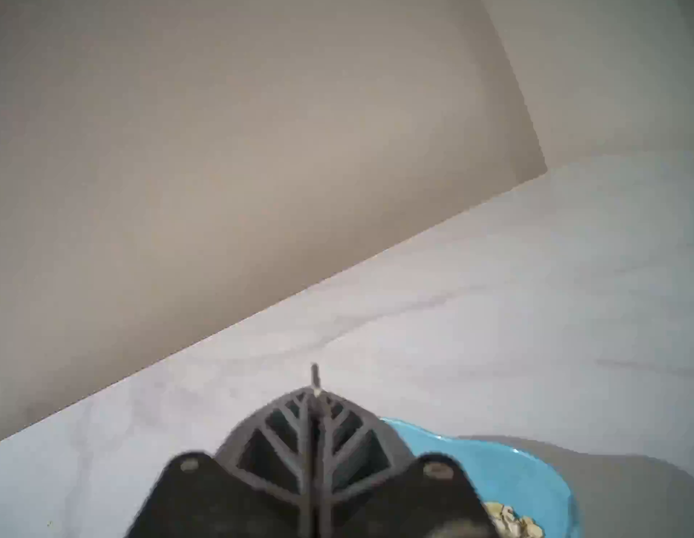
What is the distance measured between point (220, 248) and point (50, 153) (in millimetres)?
487

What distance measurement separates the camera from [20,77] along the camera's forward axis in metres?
0.692

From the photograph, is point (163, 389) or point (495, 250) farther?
point (163, 389)

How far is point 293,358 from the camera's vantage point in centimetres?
46.2

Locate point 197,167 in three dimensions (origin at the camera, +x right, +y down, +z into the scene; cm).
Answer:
(-36.0, -25.1, 82.8)

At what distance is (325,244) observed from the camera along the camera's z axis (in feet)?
3.027

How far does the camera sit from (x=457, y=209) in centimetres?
97.7

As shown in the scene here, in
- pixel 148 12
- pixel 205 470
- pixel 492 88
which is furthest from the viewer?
pixel 492 88

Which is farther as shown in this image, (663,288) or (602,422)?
(663,288)

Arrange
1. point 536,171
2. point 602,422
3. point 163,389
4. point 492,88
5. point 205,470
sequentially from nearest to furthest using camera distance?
point 205,470 < point 602,422 < point 163,389 < point 492,88 < point 536,171

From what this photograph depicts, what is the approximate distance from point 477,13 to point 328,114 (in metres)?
0.506

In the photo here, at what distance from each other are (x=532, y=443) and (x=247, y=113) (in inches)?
34.27

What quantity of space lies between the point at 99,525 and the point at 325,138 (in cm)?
85.9

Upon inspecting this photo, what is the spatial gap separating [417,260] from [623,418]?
47.4 centimetres

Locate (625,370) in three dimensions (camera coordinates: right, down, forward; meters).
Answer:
(0.184, 0.064, 0.211)

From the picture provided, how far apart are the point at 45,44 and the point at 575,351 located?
119.6cm

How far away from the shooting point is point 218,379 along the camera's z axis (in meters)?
0.500

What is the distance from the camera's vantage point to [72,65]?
72.0 cm

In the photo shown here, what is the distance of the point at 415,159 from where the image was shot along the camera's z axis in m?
0.932

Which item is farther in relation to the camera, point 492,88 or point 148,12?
point 492,88

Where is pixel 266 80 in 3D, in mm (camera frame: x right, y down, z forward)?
(-189, -457, 828)

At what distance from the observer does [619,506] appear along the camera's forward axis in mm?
134

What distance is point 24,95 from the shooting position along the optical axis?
0.702 meters
